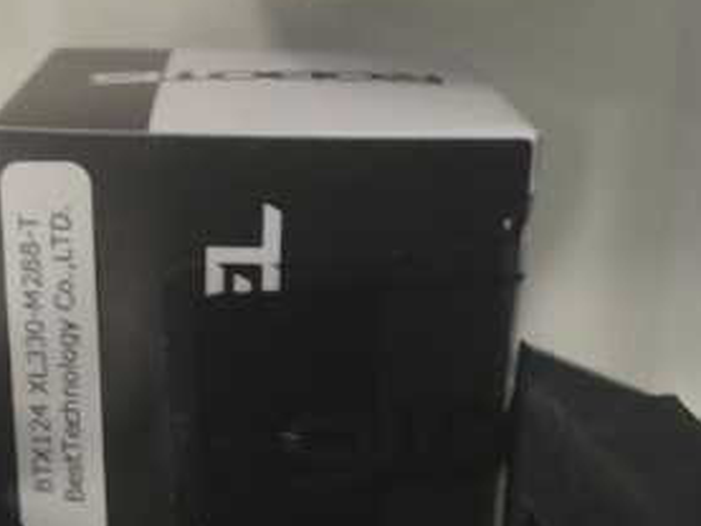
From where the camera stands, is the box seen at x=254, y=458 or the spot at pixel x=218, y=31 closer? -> The box seen at x=254, y=458, I think.
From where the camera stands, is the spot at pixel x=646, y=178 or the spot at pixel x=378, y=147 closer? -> The spot at pixel x=378, y=147, I think.
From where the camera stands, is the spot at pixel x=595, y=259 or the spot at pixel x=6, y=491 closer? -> The spot at pixel x=6, y=491, I think.
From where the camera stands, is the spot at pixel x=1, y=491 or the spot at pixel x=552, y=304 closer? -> The spot at pixel x=1, y=491, I think.
